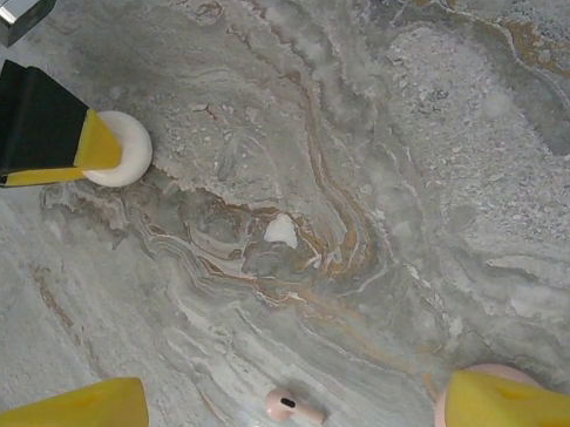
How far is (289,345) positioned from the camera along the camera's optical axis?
24.9 centimetres

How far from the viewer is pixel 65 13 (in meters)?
0.387

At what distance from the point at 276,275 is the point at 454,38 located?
15.5cm

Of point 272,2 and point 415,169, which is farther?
point 272,2

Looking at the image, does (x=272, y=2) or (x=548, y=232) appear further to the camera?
(x=272, y=2)

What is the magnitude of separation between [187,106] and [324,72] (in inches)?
3.91

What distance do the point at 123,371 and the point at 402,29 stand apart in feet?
0.892

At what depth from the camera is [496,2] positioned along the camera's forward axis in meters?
0.221

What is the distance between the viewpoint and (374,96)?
24.5cm

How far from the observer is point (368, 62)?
0.249 m

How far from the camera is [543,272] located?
0.196 m

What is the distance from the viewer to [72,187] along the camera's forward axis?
354 mm

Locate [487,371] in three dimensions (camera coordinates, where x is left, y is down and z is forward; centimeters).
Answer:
(-8.7, 6.8, 19.4)

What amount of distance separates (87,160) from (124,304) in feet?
0.337

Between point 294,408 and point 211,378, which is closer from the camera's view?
point 294,408

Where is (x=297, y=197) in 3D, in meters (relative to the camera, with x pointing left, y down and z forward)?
(-0.007, -0.009, 0.259)

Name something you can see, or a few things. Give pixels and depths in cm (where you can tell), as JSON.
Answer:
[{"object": "pink round disc", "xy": [501, 372]}, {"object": "short stem", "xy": [292, 407], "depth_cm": 23.1}]

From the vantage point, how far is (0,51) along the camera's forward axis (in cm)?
42.8
